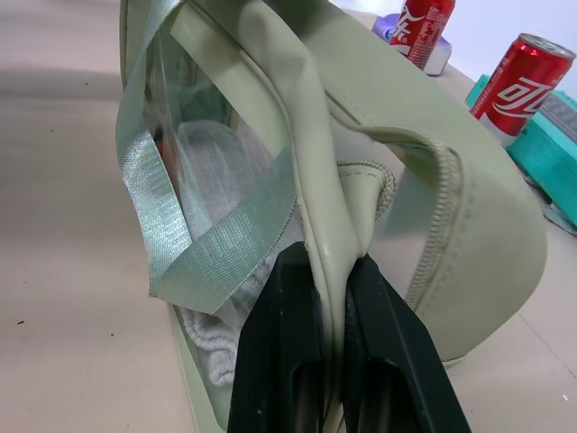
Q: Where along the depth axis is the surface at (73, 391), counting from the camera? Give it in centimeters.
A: 16.8 centimeters
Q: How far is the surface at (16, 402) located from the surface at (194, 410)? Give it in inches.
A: 3.1 inches
